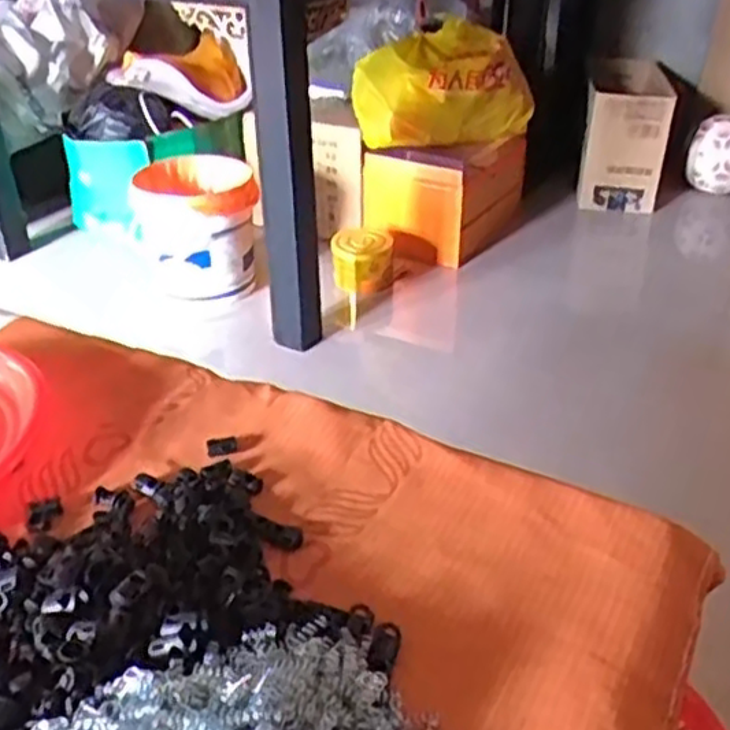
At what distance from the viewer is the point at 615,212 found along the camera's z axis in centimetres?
223.2

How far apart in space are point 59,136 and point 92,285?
39.9 cm

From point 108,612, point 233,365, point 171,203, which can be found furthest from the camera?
point 233,365

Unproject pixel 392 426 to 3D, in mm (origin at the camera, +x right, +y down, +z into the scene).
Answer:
(19, 43, 574)

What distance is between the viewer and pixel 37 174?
2018 mm

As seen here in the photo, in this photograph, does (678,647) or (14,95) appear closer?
(678,647)

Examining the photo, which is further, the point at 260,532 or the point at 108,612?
the point at 260,532

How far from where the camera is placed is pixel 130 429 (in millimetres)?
577

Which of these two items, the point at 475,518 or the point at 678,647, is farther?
the point at 475,518

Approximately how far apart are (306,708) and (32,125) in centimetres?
196.5

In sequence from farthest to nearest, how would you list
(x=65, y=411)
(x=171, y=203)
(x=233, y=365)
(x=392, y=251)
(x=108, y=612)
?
(x=233, y=365) → (x=392, y=251) → (x=171, y=203) → (x=65, y=411) → (x=108, y=612)

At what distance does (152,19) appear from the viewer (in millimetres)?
2037

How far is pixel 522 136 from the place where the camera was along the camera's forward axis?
1.897m

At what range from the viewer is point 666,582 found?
1.483 feet

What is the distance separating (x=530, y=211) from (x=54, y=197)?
1.244 metres

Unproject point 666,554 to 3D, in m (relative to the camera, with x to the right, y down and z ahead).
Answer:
(0.175, 0.110, 0.473)

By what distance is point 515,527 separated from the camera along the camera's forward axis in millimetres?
490

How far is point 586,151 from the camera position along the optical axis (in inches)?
88.26

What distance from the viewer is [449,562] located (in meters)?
0.468

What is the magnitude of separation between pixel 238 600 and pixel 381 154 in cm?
155.0

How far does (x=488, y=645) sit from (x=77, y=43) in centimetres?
193.5

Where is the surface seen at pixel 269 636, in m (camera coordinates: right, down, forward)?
(-0.045, 0.128, 0.386)

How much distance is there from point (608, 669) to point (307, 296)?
3.927 ft
